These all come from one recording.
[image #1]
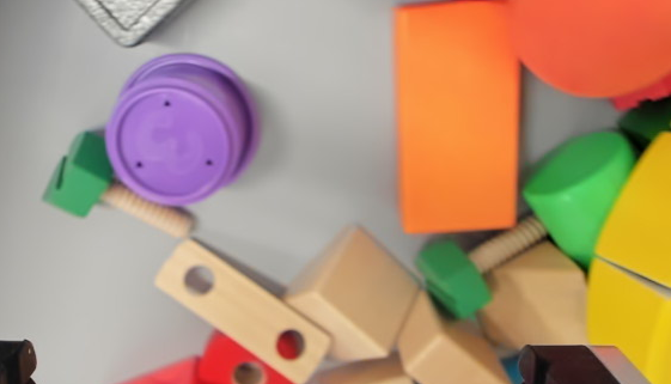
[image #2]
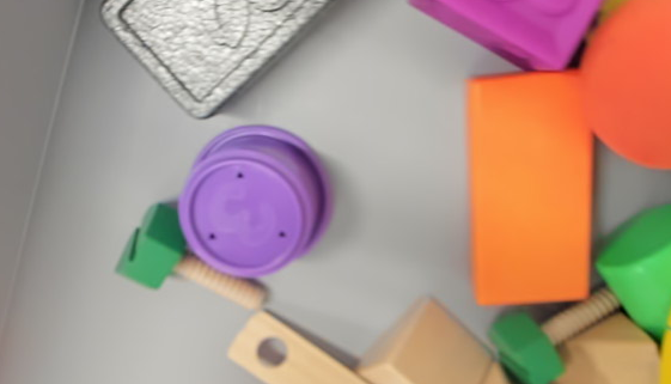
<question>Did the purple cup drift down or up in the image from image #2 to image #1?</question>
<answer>up</answer>
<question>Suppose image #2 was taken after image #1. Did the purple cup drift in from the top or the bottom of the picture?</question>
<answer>the top</answer>
